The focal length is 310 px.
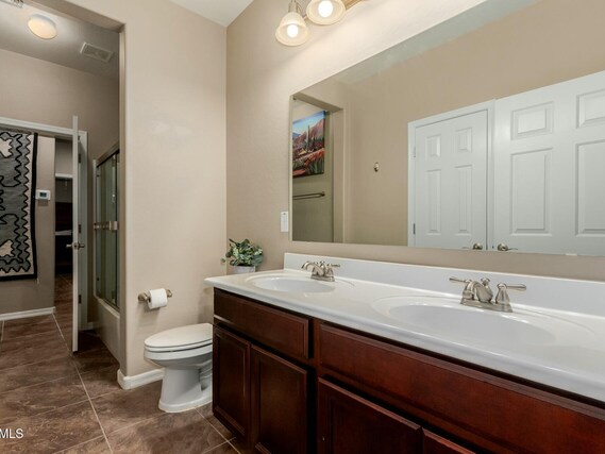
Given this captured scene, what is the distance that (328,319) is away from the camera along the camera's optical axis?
104 centimetres

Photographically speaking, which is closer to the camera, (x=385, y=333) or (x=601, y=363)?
(x=601, y=363)

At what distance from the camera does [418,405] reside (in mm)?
809

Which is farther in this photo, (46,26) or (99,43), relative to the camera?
(99,43)

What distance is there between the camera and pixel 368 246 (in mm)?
1621

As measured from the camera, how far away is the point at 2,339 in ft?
9.47

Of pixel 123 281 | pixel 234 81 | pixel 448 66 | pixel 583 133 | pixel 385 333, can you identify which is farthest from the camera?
pixel 234 81

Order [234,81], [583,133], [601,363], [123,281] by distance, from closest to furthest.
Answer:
[601,363] < [583,133] < [123,281] < [234,81]

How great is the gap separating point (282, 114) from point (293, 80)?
0.22 m

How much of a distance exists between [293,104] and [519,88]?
49.5 inches

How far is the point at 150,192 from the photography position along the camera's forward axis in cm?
219

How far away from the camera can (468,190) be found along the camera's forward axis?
127cm

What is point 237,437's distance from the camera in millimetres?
1463

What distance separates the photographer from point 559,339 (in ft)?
2.58

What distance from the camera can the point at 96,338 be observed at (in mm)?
3006

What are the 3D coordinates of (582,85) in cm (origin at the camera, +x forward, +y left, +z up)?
(102, -88, 45)

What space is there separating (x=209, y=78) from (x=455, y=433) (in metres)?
2.72

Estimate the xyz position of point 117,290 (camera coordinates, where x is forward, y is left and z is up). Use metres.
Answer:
(2.64, 1.63, -0.56)

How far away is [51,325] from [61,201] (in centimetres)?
235

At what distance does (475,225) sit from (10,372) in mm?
3247

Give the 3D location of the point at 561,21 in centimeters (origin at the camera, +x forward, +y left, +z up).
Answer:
(107, -86, 68)

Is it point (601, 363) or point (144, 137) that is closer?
point (601, 363)

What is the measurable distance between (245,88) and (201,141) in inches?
21.4
